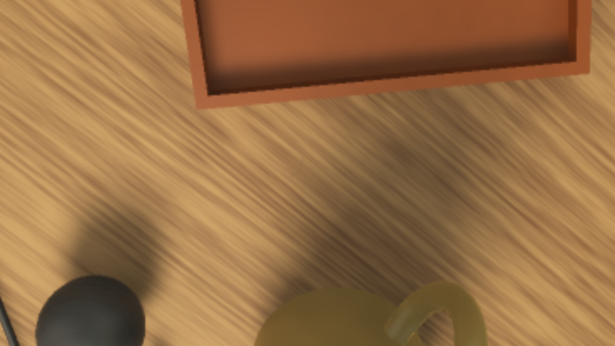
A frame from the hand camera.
How far does the camera sit from the ball at (91,330)? Use inches. Just the number. 9.3
How far does the camera sit from the tray at (400,19)? Use inches. Just the number. 9.0
How far does the camera sit from the surface at (532,59)? Use inches. Just the number. 9.2
How far does the camera sit from the surface at (49,126)? Use inches. Just the number. 9.7
How far does the camera sit from the surface at (246,286)? Use inches. Just the number. 10.6
